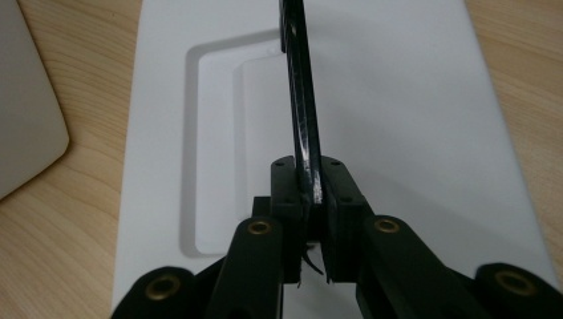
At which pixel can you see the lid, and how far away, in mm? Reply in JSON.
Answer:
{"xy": [412, 105], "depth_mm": 131}

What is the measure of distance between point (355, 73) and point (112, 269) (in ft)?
0.55

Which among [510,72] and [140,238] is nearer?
[140,238]

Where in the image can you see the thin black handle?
(300, 100)

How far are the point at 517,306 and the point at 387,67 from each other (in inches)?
4.70

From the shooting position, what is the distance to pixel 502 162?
109 mm

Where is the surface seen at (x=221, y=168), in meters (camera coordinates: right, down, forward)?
(-0.029, 0.004, 0.142)

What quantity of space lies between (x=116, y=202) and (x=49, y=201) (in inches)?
1.85

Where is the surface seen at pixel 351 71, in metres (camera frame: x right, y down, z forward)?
(0.037, -0.046, 0.151)

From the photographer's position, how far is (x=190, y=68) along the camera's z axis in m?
0.17

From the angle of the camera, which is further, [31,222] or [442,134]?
[31,222]

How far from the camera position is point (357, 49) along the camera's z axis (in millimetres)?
154

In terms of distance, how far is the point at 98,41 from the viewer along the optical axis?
209 mm

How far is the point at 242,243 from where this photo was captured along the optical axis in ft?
0.21

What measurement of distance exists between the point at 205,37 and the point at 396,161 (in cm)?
12.5

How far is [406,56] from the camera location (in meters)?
0.14

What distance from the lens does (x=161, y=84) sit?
6.41 inches

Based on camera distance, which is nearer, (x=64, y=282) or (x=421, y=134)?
(x=421, y=134)

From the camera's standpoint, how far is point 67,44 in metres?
0.21
